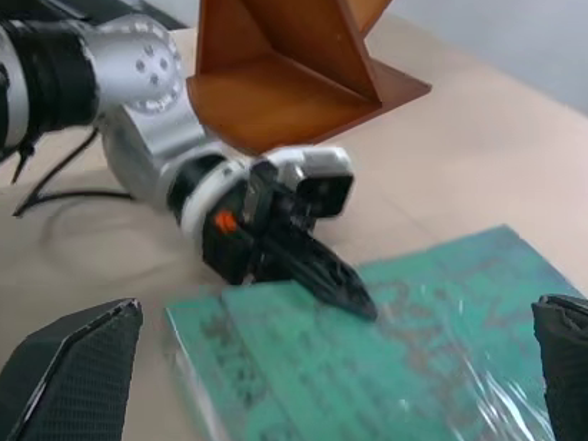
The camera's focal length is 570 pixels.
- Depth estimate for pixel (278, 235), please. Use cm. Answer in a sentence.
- Pixel (278, 235) is at a depth of 30.0 cm.
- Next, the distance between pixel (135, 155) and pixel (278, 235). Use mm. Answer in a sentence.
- The segment joining pixel (135, 155) and pixel (278, 235) has a length of 107 mm.
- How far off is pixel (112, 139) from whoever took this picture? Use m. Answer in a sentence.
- The camera is separated from pixel (112, 139) by 0.348 m.
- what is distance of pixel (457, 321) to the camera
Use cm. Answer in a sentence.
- The range from the camera to pixel (457, 321) is 30.8 cm.
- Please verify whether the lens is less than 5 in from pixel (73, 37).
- no
